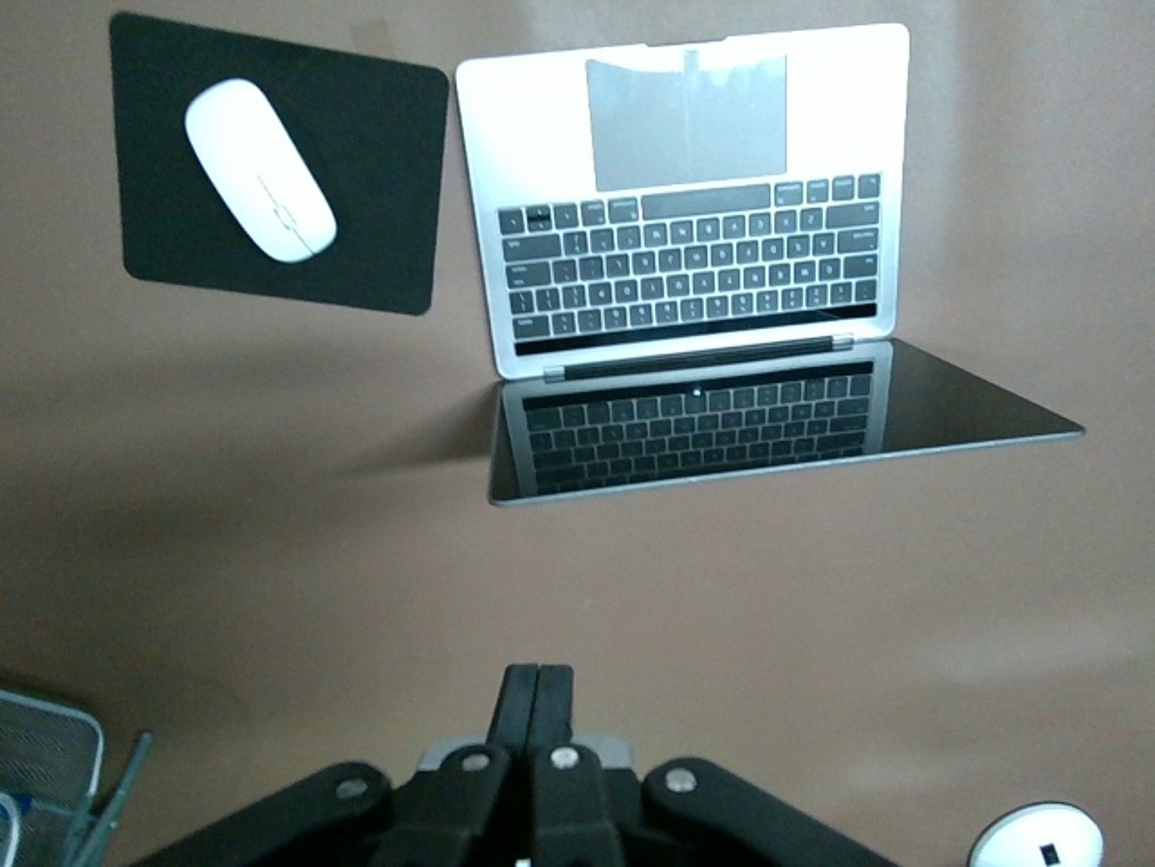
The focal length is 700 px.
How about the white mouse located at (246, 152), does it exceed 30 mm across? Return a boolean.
True
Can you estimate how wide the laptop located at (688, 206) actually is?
302 mm.
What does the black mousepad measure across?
205 mm.
